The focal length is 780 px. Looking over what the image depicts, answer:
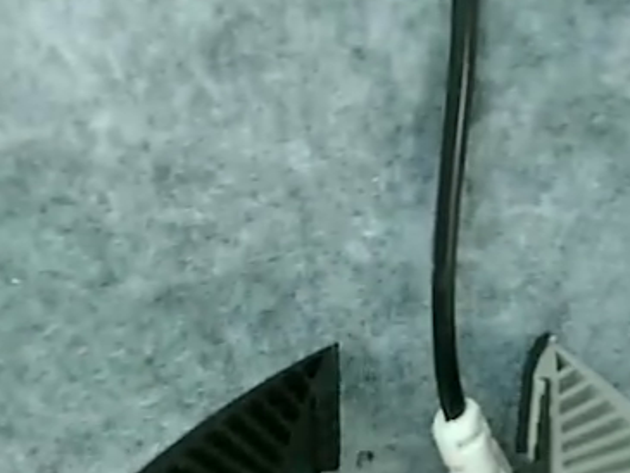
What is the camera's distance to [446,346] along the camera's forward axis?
12.2 cm

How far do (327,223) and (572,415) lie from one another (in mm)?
48

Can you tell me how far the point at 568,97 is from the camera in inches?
4.48

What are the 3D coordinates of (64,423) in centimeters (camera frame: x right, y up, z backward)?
(-4.6, -3.4, -14.6)

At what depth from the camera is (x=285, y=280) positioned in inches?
5.19

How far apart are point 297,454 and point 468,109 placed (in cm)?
5.6

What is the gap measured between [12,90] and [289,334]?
0.058m

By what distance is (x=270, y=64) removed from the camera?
11.8cm

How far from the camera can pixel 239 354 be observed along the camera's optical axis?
13.8 centimetres

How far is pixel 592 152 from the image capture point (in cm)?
11.6

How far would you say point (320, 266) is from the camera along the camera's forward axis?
0.130 metres

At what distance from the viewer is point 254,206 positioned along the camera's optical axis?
12.7 cm

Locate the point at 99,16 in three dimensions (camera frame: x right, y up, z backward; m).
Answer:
(-0.031, 0.032, -0.117)

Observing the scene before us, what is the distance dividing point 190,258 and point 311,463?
0.039 meters

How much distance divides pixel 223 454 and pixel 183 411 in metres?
0.042

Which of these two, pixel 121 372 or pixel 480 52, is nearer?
pixel 480 52

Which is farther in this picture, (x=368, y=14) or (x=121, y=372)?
(x=121, y=372)

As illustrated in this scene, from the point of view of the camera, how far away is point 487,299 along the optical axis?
0.128 metres

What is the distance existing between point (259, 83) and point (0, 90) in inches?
1.55

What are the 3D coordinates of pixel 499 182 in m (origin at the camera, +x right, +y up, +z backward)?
(0.029, 0.008, -0.120)
